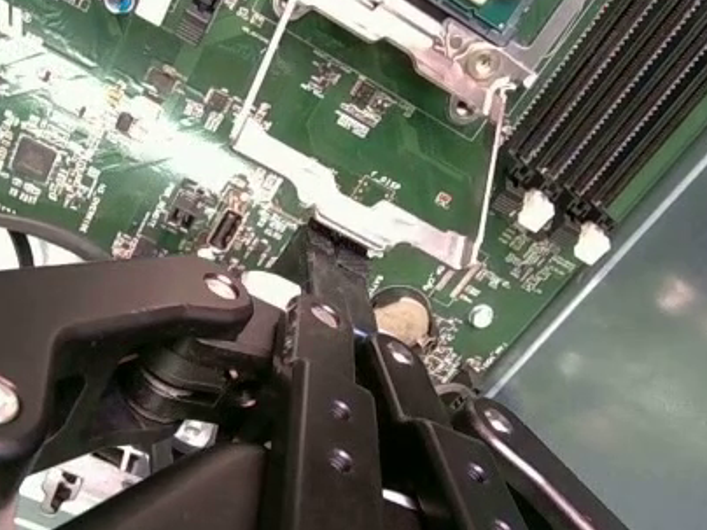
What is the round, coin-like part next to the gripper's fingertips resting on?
The round, coin-like part is on the circuit board.
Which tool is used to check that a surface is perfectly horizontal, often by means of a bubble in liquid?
A spirit level
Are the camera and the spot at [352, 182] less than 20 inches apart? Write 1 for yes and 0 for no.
1
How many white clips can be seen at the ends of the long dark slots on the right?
Two
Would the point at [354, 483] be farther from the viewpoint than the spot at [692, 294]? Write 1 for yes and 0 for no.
0
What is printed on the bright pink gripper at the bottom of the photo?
The gripper is black, not pink.
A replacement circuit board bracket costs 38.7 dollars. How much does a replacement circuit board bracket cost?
A replacement circuit board bracket costs 38.7 dollars.
